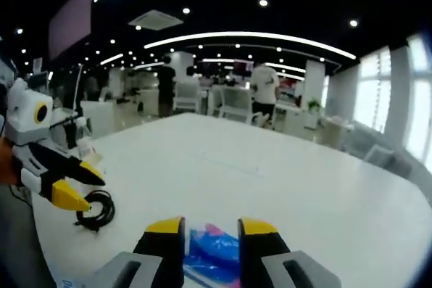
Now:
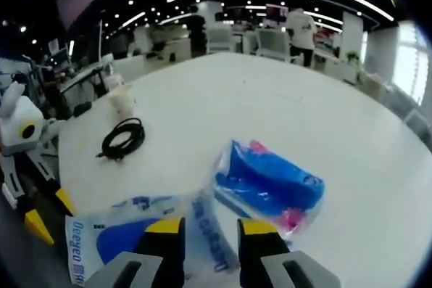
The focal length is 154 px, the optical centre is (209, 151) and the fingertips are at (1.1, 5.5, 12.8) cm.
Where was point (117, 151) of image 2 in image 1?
[92, 222]
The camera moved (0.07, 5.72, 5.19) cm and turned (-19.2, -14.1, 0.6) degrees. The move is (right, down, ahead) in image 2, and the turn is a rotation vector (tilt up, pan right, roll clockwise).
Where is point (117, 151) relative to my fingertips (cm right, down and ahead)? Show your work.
Same point in image 1: (92, 222)
Lens distortion: too large to triangulate
Depth ~ 24.5 cm
Right of the camera ~ -16.9 cm
Down from the camera ~ -0.1 cm
From the fingertips = (right, down, depth) - fingertips = (-16.9, -0.1, 24.5) - (1.1, 5.5, 12.8) = (-18.0, -5.6, 11.7) cm
If I closed now, would that point be between the fingertips? no
